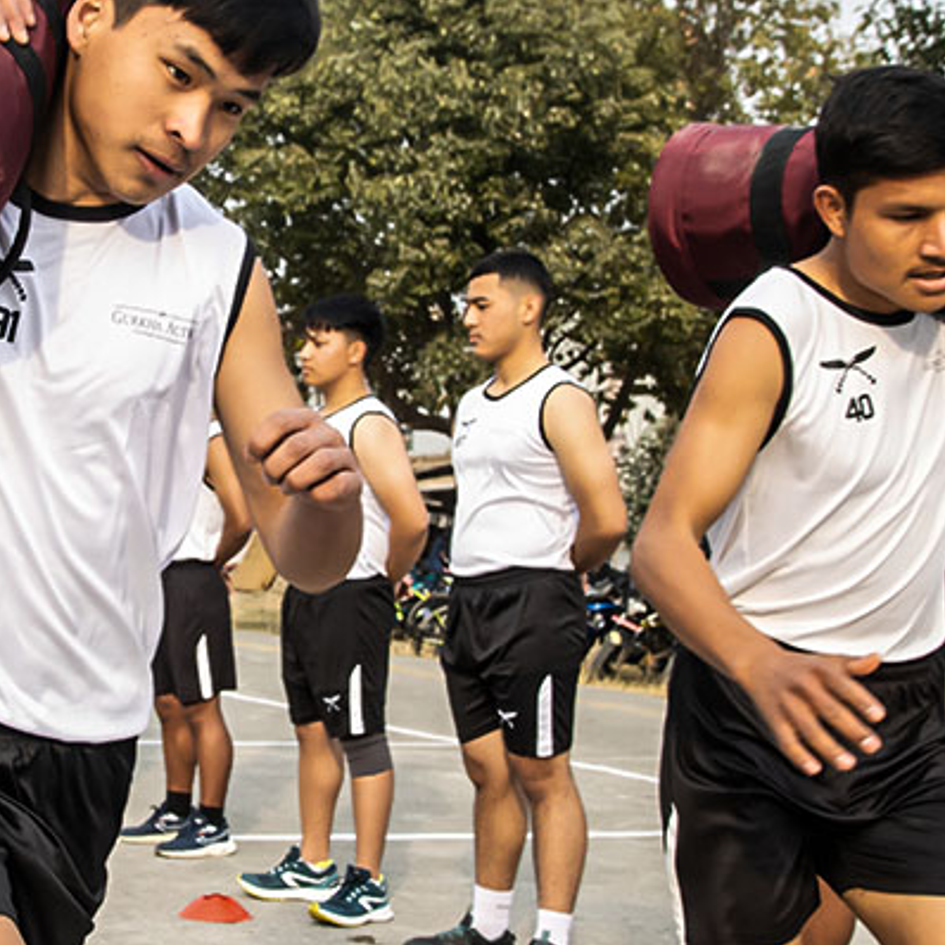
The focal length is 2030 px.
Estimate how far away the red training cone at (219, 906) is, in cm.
692.2
